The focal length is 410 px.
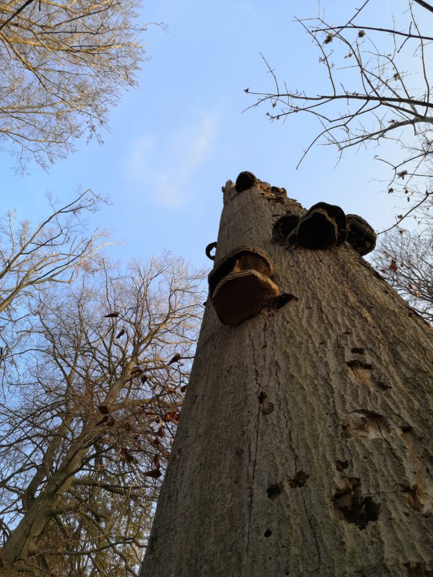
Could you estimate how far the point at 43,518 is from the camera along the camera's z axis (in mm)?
5152

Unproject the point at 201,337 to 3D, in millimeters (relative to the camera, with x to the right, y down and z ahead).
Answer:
(-73, 245, 2061)

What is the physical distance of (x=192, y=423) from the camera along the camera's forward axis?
1485 millimetres

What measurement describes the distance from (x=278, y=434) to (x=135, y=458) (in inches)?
221

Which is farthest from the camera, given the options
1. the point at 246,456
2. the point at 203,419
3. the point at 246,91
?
the point at 246,91

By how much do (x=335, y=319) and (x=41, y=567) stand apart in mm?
5448

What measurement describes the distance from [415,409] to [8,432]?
624 cm

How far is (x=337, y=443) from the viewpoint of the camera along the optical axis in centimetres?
101

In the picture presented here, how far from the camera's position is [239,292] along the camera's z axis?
5.35 ft

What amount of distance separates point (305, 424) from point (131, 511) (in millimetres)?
4704

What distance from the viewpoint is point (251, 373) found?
141 cm

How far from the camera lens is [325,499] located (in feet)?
2.93

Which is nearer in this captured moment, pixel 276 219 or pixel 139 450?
pixel 276 219

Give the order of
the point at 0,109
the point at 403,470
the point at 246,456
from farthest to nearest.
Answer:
the point at 0,109
the point at 246,456
the point at 403,470

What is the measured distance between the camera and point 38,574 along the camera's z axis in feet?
14.9

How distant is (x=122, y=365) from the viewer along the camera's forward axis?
6.98 metres

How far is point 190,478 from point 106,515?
5293 mm

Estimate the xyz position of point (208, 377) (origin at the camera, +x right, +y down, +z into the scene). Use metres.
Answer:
(-0.03, 0.36, 1.66)

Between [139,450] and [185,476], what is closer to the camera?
[185,476]

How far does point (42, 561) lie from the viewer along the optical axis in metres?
5.52

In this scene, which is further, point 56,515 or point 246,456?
point 56,515

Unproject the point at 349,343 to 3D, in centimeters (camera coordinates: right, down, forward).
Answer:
(45, 19, 140)

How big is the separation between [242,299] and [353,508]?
91 cm
